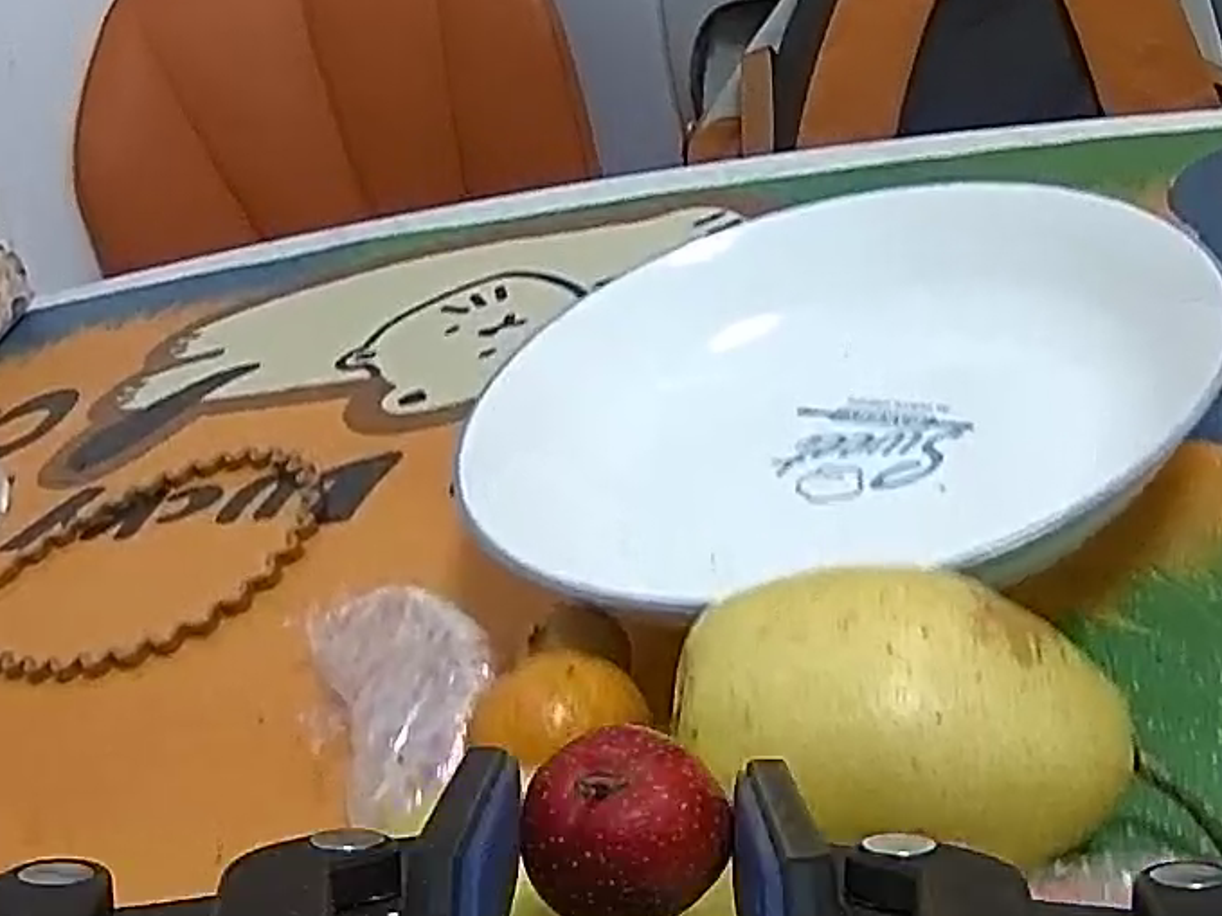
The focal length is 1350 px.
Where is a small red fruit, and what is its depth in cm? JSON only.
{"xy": [630, 828], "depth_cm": 12.8}
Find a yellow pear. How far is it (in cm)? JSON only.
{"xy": [920, 706], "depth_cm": 20.5}
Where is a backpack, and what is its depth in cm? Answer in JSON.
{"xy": [960, 8], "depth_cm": 77.3}
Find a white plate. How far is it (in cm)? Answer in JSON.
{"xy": [931, 373], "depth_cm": 38.2}
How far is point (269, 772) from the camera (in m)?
0.327
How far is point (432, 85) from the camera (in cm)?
116.9
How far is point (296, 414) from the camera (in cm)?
51.4
